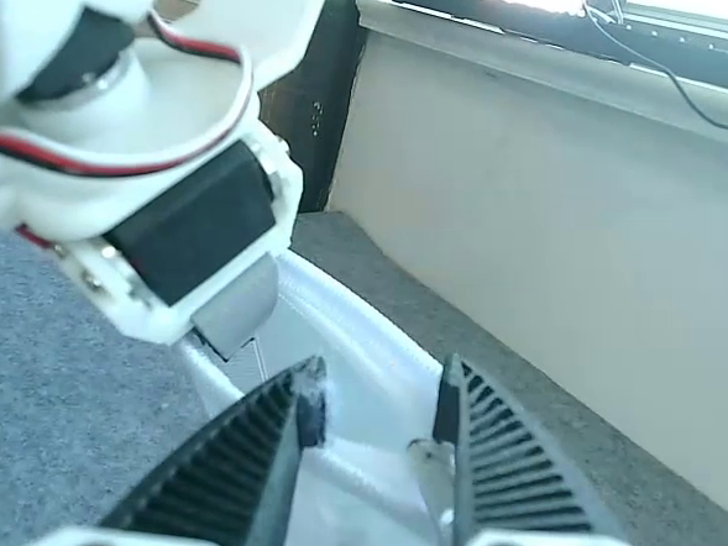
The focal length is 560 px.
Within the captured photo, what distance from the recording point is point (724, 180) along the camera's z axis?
40.2cm

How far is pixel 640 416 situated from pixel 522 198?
218mm

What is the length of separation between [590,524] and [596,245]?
0.442 meters

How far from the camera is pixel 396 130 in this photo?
0.659m

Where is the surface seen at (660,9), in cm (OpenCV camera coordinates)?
(46.2, -41.1, 86.2)

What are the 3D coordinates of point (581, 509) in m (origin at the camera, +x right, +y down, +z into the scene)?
(0.032, 0.035, 0.082)

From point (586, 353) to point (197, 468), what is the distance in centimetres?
46.6

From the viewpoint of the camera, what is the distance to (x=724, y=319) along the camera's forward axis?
41.5 cm

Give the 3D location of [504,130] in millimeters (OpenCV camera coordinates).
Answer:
(137, -139, 540)

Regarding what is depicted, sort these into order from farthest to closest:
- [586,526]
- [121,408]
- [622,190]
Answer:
[622,190]
[121,408]
[586,526]

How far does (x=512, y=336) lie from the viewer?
552 millimetres

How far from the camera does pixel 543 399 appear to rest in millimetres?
489

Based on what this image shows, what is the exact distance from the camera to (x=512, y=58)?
502 mm

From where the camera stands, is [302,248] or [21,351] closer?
[21,351]

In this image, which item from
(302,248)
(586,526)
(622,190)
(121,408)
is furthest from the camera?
(302,248)

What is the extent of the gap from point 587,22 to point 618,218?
0.516 ft

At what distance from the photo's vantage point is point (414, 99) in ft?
2.062

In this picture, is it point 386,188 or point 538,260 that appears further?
point 386,188

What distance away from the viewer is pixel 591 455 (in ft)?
1.428

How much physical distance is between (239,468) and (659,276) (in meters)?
0.438

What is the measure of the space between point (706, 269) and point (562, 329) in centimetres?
13.1

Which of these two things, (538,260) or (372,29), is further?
(372,29)

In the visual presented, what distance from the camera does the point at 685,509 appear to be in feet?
1.329
